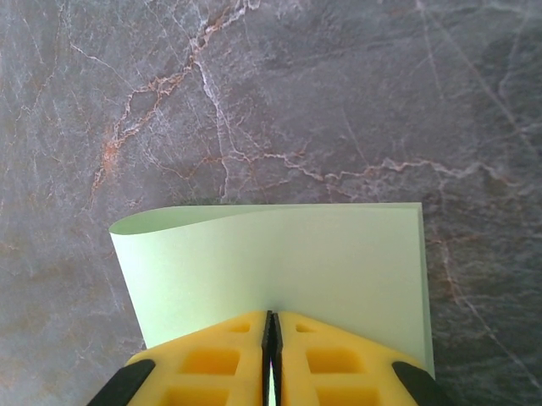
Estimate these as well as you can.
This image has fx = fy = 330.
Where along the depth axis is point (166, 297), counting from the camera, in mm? About 113 millimetres.
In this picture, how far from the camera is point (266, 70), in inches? About 3 inches.
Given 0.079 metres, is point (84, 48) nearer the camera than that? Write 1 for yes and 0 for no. 0
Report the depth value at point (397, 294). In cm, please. About 7 centimetres.
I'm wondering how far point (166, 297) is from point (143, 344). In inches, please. About 2 inches.
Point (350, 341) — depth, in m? About 0.07 metres.
